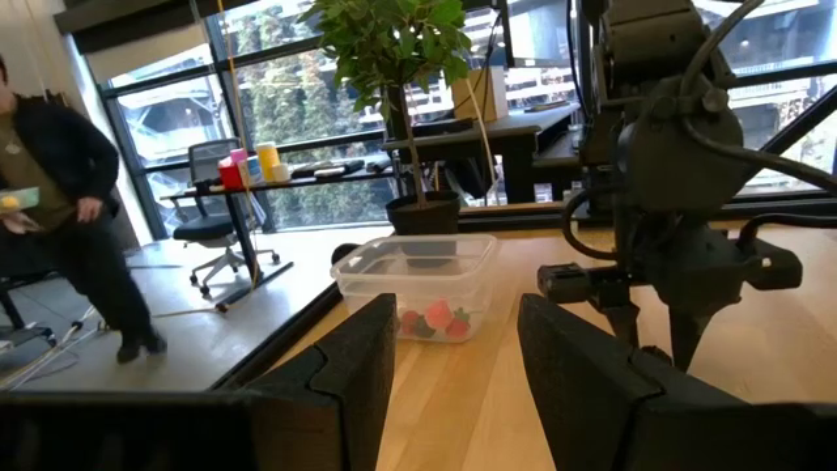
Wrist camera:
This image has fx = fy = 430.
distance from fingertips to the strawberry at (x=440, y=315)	33.4 cm
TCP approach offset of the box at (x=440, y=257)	40.2 cm
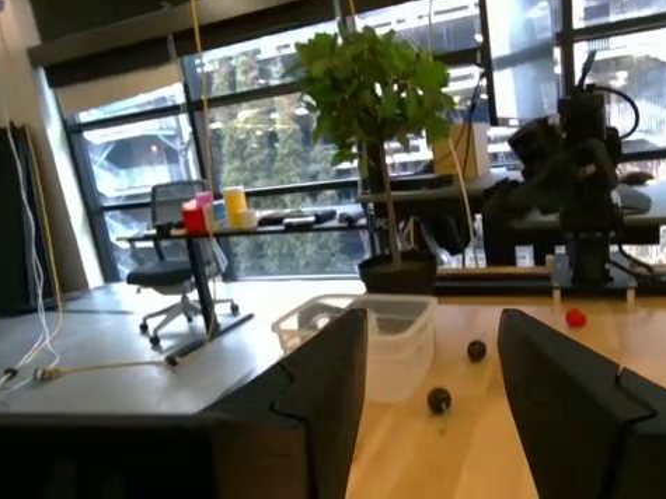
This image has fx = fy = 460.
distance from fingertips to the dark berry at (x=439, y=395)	37.9 cm
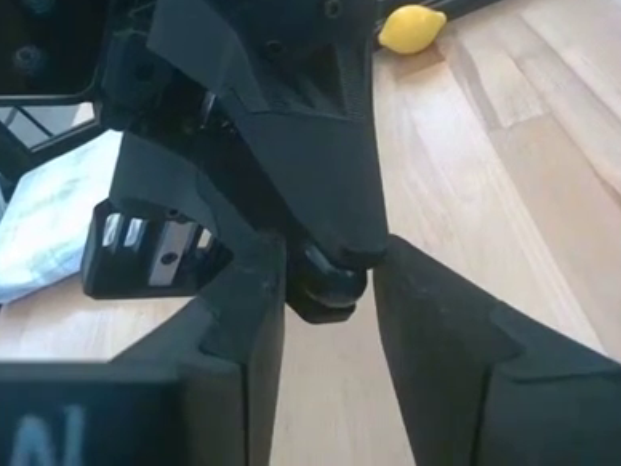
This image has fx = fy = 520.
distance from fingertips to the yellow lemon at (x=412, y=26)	39.8 cm
